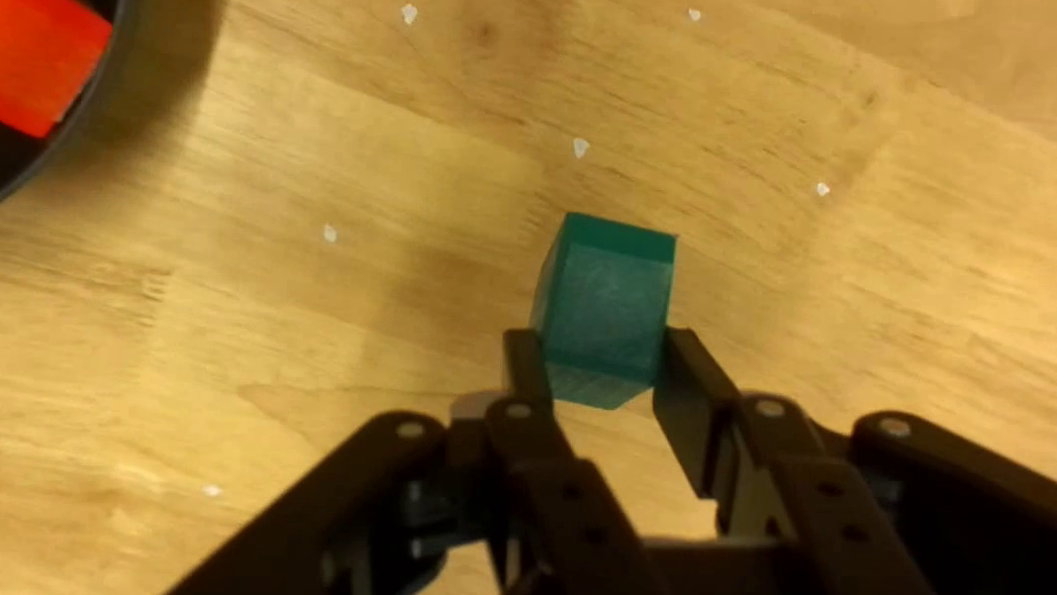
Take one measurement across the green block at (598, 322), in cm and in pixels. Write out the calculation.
Physical size ~ 4.4 cm
Opposite edges: (581, 403), (620, 222)
Size in the image = sqrt((620 - 581)**2 + (403 - 222)**2) = 185 px
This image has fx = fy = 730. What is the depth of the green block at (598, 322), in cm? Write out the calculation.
Depth = focal length * physical size / size in the image = 730 * 4.4 / 185 = 17.4 cm
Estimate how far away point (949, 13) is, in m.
0.261
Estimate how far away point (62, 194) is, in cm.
23.8
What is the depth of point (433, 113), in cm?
24.7
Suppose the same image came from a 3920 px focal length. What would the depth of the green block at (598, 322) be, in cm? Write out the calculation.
Depth = focal length * physical size / size in the image = 3920 * 4.4 / 185 = 93.2 cm
